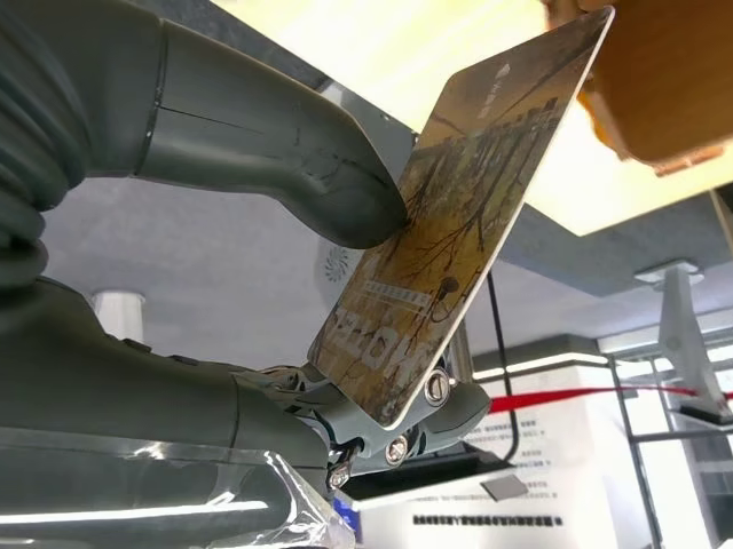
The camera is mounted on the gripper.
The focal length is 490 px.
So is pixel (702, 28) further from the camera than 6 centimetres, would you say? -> yes
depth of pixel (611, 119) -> around 15.8 centimetres
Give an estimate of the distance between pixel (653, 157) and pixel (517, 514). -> around 497.8 centimetres
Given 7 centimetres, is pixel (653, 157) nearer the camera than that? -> no
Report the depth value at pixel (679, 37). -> around 15.0 centimetres
